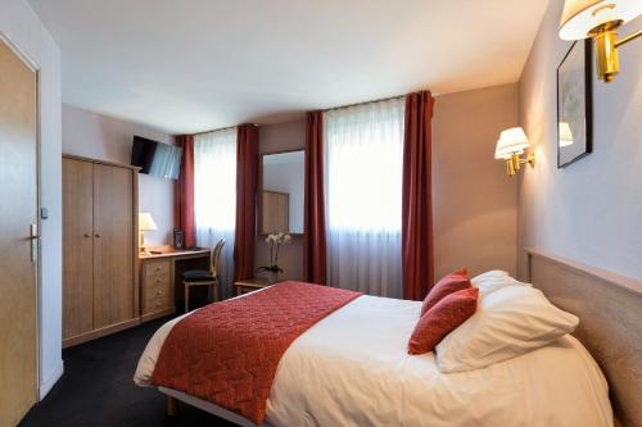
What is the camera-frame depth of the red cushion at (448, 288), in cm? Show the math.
Opposite edges: (421, 310), (470, 279)
Physical span across the line of sight ~ 34.8 cm
Apparent span = sqrt((470 - 421)**2 + (310 - 279)**2) = 58 px
Focal length ~ 300 px
Depth = focal length * physical span / apparent span = 300 * 34.8 / 58 = 180.0 cm
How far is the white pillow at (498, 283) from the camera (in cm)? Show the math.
Opposite edges: (480, 296), (524, 282)
Physical span across the line of sight ~ 28.0 cm
Apparent span = sqrt((524 - 480)**2 + (296 - 282)**2) = 46 px
Depth = focal length * physical span / apparent span = 300 * 28.0 / 46 = 182.6 cm
